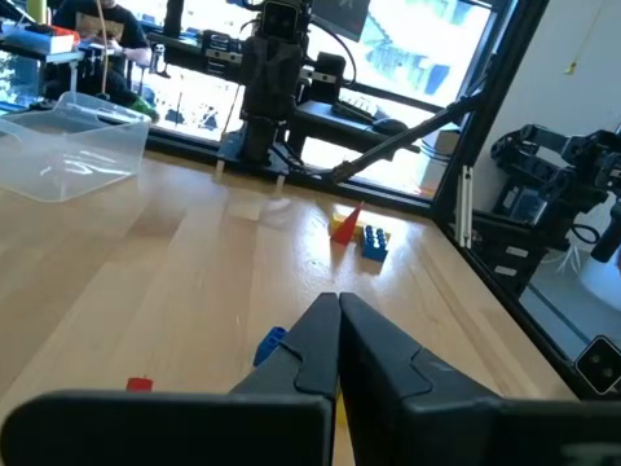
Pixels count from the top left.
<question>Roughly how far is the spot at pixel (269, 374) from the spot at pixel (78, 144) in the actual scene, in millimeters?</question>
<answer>Approximately 485 mm.</answer>
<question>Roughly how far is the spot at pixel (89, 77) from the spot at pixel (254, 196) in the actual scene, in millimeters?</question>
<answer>Approximately 2067 mm.</answer>
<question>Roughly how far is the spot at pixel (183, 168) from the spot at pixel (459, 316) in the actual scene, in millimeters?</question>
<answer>Approximately 473 mm.</answer>
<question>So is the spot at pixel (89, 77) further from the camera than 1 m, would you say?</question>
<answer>Yes.</answer>
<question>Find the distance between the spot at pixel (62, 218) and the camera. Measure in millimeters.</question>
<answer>Approximately 438 mm.</answer>
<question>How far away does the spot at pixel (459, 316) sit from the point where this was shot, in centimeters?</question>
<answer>Approximately 50.1 cm.</answer>
